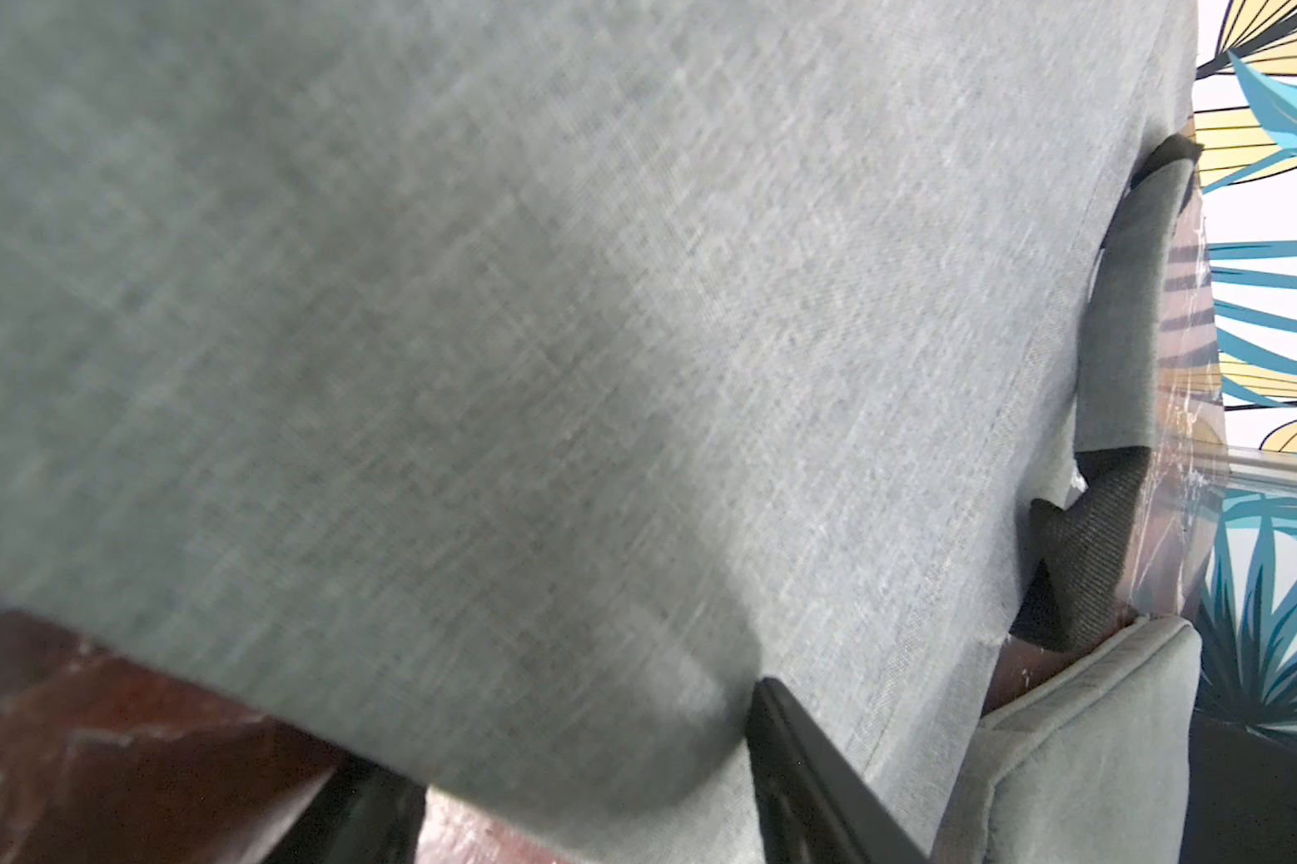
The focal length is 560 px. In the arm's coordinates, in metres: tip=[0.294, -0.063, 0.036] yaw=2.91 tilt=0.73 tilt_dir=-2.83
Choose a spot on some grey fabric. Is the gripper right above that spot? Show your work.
Grey fabric: pixel (1065, 812)
Going straight down, the gripper lands at: (589, 702)
Error right in the picture ≈ 0.230 m
Error up in the picture ≈ -0.132 m
Picture right, in the arm's axes = (cos(yaw), sin(yaw)) = (cos(2.91), sin(2.91)) = (-0.973, 0.230)
Picture up, in the arm's axes = (-sin(yaw), cos(yaw)) = (-0.230, -0.973)
Move = error right × picture right + error up × picture up = 0.230 × (-0.973, 0.230) + (-0.132) × (-0.230, -0.973) = (-0.193, 0.181) m
Goal = tip + move = (0.294, -0.063) + (-0.193, 0.181) = (0.101, 0.118) m
Distance to move = √((-0.193)² + 0.181²) = 0.265 m
Lined up (within 0.02 m)? 0.265 ≥ 0.02, so no
